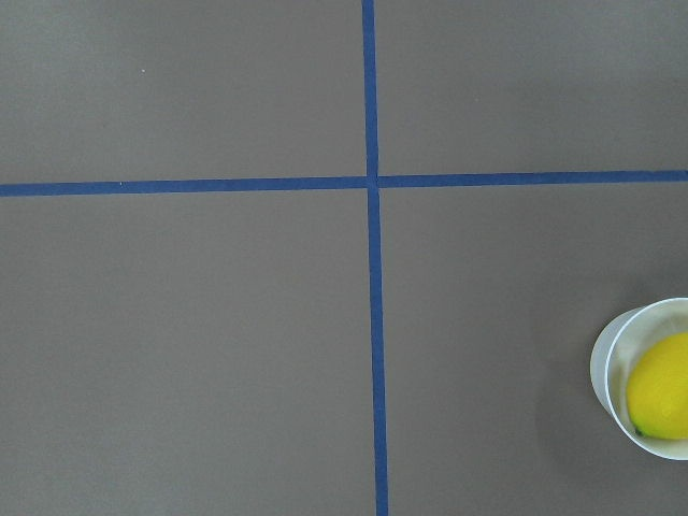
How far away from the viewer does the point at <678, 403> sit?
361 mm from the camera.
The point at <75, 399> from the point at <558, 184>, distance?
It's about 433 mm.
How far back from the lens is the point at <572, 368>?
Approximately 414 mm.
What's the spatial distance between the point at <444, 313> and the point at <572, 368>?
They're about 116 mm apart.
